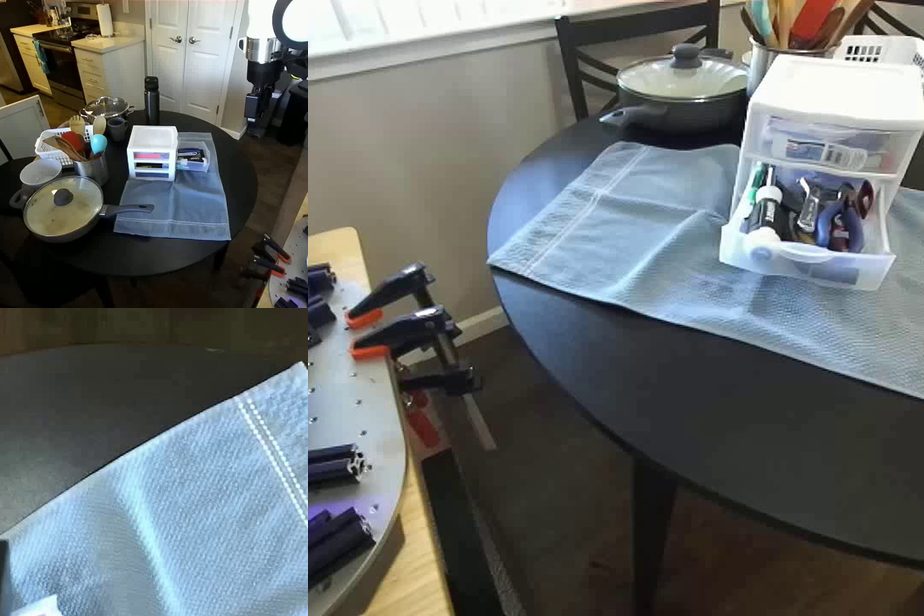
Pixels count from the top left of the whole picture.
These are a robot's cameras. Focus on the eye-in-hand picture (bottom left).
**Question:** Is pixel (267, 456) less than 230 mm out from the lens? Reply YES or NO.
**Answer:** NO

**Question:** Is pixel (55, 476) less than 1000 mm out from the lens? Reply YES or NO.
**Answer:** YES

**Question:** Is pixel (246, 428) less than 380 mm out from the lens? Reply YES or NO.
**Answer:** NO

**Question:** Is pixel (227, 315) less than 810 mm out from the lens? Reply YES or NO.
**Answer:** NO

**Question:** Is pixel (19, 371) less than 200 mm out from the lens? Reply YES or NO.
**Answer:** NO

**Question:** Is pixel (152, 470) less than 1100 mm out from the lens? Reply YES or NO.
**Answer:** YES

